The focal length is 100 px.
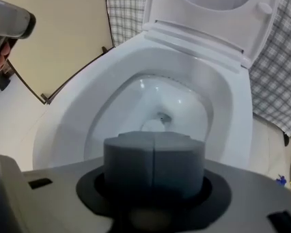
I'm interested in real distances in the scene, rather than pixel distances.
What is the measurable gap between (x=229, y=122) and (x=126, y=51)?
278 millimetres

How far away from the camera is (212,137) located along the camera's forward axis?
0.176m

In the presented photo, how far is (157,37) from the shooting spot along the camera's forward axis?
25.2 centimetres

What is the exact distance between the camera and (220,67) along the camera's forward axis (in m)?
0.208

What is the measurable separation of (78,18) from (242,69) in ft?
3.403

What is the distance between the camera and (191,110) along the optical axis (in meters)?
0.327

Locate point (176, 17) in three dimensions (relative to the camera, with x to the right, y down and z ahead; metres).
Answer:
(0.091, -0.296, 0.217)

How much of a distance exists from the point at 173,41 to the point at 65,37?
2.647 ft

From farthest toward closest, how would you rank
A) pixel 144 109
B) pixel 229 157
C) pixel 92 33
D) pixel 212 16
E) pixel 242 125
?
1. pixel 92 33
2. pixel 144 109
3. pixel 212 16
4. pixel 242 125
5. pixel 229 157

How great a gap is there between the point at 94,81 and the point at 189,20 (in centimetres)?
31.0

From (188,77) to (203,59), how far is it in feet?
0.237

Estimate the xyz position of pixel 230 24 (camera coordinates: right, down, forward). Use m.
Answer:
(0.226, -0.238, 0.154)

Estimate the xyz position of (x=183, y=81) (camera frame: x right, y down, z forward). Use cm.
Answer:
(12.6, -11.4, 31.5)

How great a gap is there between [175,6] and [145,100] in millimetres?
328

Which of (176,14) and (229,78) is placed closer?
(229,78)

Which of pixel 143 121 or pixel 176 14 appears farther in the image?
pixel 143 121

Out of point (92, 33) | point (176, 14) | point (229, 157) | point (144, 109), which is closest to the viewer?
point (229, 157)

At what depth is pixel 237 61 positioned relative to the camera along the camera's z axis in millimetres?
198

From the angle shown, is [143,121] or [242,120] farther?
[143,121]

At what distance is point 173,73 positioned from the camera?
0.313 m

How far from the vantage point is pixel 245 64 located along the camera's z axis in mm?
193

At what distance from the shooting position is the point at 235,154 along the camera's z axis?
112 millimetres

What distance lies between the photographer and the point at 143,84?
35.3 cm
